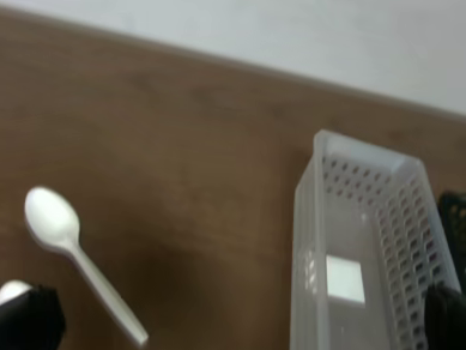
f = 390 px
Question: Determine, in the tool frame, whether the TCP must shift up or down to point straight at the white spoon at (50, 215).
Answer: In the tool frame, the vertical direction toward the white spoon at (50, 215) is down.

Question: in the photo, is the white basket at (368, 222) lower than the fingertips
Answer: No.

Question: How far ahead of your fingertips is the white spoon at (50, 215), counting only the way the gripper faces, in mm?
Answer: About 222 mm.

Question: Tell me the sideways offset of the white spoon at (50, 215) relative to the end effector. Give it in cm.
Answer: Best guess: 16.8 cm to the left.

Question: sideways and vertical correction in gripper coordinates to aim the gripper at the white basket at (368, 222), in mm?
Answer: The gripper should go 154 mm to the right and 188 mm down.

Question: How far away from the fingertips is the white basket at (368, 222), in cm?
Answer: 39.9 cm in a straight line.

